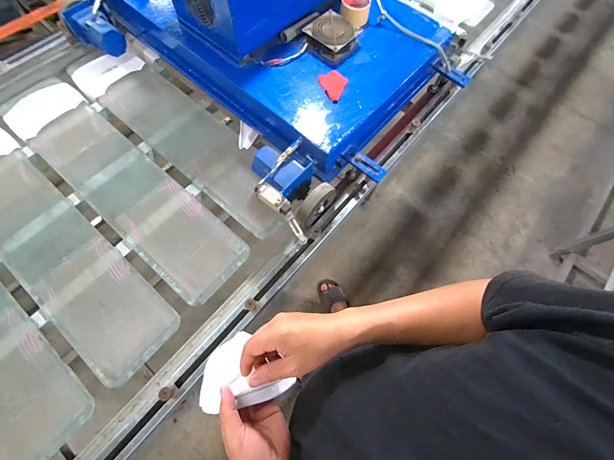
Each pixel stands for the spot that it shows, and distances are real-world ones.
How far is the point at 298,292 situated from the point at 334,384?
1179 mm

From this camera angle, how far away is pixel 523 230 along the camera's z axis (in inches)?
66.31

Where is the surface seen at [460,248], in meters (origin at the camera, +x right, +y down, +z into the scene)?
(0.864, 0.101, 1.579)

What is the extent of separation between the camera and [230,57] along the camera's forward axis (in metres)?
0.749

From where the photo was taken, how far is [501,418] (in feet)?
0.605

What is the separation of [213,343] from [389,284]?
114.9 cm

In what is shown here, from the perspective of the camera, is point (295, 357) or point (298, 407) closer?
point (295, 357)

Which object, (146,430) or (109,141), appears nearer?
(146,430)

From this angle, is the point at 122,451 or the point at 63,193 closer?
the point at 122,451

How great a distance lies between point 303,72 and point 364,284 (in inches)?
44.96

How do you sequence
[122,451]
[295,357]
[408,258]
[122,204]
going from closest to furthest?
[295,357], [122,451], [122,204], [408,258]

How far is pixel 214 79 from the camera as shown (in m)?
0.818

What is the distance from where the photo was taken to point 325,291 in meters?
1.460

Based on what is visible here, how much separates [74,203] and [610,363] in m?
1.031

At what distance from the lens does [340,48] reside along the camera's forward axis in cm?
74.8

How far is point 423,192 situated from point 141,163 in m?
1.562

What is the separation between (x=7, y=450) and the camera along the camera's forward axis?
0.544 meters

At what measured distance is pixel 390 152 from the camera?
0.834 m

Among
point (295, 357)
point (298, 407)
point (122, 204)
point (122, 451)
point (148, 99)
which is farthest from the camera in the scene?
point (148, 99)

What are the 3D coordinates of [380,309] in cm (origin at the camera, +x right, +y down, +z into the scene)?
(9.8, 10.5, 37.2)

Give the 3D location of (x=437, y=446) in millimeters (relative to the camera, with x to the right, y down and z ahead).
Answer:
(94, 157, 203)

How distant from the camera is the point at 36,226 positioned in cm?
72.2

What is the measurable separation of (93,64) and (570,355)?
4.478ft
